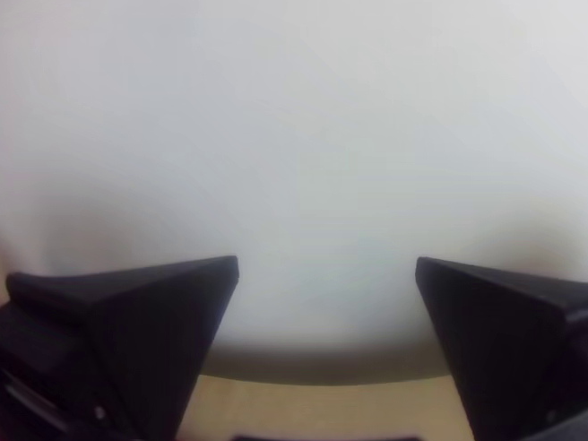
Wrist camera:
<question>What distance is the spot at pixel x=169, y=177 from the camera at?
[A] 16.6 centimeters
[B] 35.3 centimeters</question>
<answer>[B]</answer>
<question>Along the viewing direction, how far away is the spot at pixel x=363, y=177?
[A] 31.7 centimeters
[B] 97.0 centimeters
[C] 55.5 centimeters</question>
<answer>[A]</answer>
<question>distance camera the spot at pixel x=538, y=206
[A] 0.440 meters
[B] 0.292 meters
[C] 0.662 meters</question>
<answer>[B]</answer>
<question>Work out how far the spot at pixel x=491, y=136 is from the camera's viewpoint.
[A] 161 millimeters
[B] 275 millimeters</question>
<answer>[B]</answer>
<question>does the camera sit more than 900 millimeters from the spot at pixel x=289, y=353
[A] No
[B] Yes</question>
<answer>[A]</answer>
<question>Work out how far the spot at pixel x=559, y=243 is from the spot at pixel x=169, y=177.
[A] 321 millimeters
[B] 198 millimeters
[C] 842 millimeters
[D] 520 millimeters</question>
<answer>[D]</answer>
